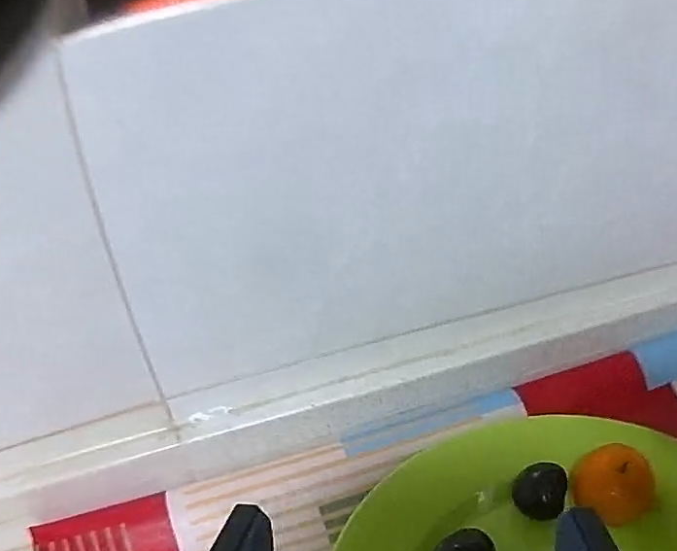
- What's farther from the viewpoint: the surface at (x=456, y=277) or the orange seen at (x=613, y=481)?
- the surface at (x=456, y=277)
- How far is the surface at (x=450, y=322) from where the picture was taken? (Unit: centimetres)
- approximately 32.4 centimetres
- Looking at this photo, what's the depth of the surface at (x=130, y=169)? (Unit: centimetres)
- approximately 24.3 centimetres
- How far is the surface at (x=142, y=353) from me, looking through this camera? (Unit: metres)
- approximately 0.283 metres
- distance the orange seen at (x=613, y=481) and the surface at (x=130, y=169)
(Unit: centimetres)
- approximately 25.4 centimetres
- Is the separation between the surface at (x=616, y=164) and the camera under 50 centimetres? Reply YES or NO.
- YES
